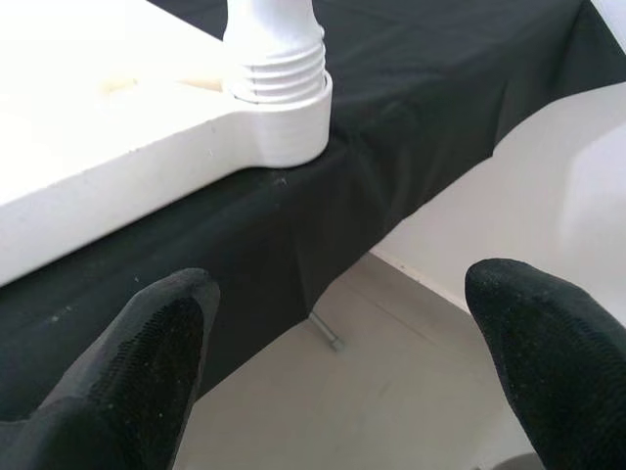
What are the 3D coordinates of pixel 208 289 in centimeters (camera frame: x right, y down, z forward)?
(-2.6, 1.3, 9.4)

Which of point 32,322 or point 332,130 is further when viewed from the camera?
point 332,130

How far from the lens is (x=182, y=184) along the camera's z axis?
197mm

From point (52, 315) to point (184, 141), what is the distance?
3.70 inches

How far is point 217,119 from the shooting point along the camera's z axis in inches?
7.25

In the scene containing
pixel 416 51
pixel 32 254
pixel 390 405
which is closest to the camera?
pixel 32 254

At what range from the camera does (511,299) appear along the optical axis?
0.271 ft

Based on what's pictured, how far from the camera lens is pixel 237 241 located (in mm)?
212

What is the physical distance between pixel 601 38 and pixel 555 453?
0.523m

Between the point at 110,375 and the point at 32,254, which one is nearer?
the point at 110,375

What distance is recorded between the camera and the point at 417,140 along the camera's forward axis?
0.984 feet

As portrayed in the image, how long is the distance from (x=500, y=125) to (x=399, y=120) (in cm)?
17.1

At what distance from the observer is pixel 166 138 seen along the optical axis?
6.83 inches

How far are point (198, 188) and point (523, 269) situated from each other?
0.166 metres

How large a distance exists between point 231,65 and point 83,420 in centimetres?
16.8

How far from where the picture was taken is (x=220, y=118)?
18.5 cm

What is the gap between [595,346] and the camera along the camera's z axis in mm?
64

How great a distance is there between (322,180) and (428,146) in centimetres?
11.9

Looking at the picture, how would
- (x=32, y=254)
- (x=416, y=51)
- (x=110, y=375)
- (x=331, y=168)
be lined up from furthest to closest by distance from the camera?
(x=416, y=51), (x=331, y=168), (x=32, y=254), (x=110, y=375)

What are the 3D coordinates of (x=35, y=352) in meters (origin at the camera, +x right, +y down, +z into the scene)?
(-0.120, 0.050, 0.167)

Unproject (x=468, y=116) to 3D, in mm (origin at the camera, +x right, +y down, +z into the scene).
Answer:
(125, -99, 343)

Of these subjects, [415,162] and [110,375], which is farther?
[415,162]

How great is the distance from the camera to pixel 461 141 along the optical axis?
0.350 metres
